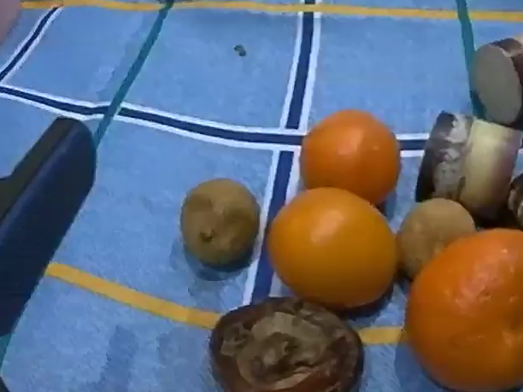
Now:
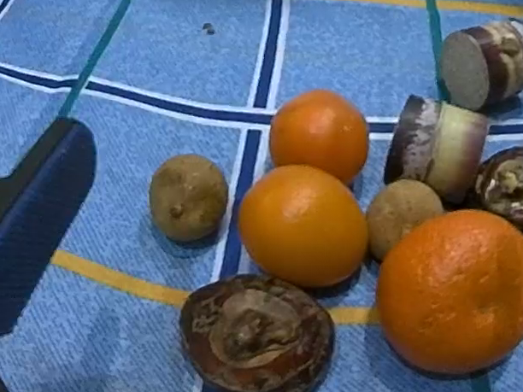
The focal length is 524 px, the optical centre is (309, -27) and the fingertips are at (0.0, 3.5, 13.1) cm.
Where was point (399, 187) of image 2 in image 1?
[430, 206]
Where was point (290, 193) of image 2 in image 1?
[317, 215]
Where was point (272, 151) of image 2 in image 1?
[303, 173]
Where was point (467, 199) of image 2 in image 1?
[500, 216]
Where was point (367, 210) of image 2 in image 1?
[399, 230]
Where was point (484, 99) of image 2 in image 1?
[517, 112]
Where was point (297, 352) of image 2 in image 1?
[325, 374]
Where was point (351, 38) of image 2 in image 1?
[384, 55]
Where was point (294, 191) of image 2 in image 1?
[321, 213]
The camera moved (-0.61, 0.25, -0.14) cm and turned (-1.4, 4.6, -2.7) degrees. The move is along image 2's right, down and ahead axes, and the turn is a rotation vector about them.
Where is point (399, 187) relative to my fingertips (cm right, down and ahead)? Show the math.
In image 1: (430, 206)
Lens distortion: too large to triangulate
Estimated depth ≈ 15.4 cm
Right of the camera ≈ 2.8 cm
Down from the camera ≈ 6.8 cm
Offset = (right, down, depth) - fingertips = (2.8, 6.8, 15.4) - (0.0, 3.5, 13.1) = (2.8, 3.3, 2.3) cm
Between the fingers? no
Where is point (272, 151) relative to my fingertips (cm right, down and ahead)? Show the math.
In image 1: (303, 173)
Lens distortion: small
Without the rotation = (303, 173) rotated by (1.4, -4.6, 2.7) degrees = (252, 158)
Shift in x = 252 - 272 = -20 px
Pixels from centre = 252 - 309 = -57 px
Depth = (focal length × move right - pixels from centre × move ahead) / shift = (524 × (-0.61) - (-57) × (-0.14)) / (-20) = (-319.64 - 7.98) / (-20) = -327.62 / (-20) = 16.4 cm
Right of the camera ≈ -1.2 cm
Down from the camera ≈ 5.8 cm
Offset = (right, down, depth) - fingertips = (-1.2, 5.8, 16.4) - (0.0, 3.5, 13.1) = (-1.2, 2.3, 3.3) cm
Between the fingers? no
